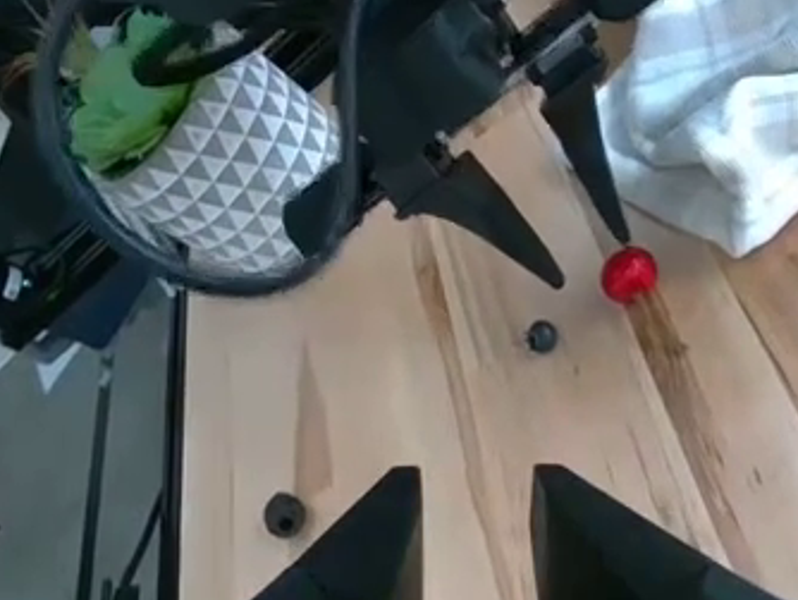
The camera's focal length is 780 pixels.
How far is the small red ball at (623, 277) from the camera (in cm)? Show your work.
Actual size ≈ 2.5 cm
Edge pixels: (602, 288), (655, 261)
Size in pixels = √((655 − 602)² + (288 − 261)²) = 59 px
Distance = focal length × actual size ÷ size in pixels = 780 × 2.5 ÷ 59 = 33.1 cm
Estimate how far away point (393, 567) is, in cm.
7.4
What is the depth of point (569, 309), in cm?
37.4
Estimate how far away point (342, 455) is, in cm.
43.4
